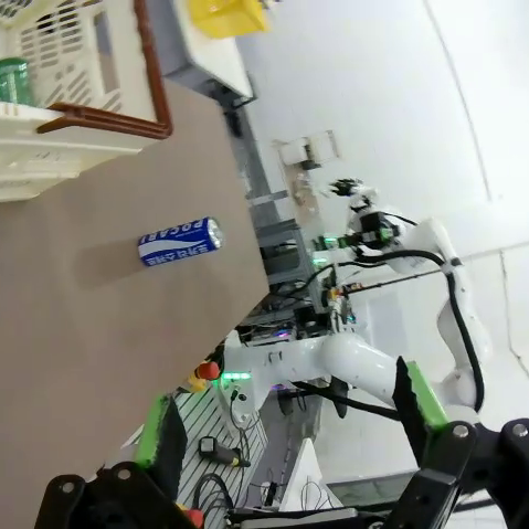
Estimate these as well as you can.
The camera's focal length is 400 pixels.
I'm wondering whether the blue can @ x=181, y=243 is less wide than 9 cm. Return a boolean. true
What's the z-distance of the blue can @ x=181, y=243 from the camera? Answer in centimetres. Its depth is about 58.9 cm.
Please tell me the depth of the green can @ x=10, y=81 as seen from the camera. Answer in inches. About 13.5 in from the camera.
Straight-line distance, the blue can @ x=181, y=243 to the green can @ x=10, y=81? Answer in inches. Looks like 13.2 in.
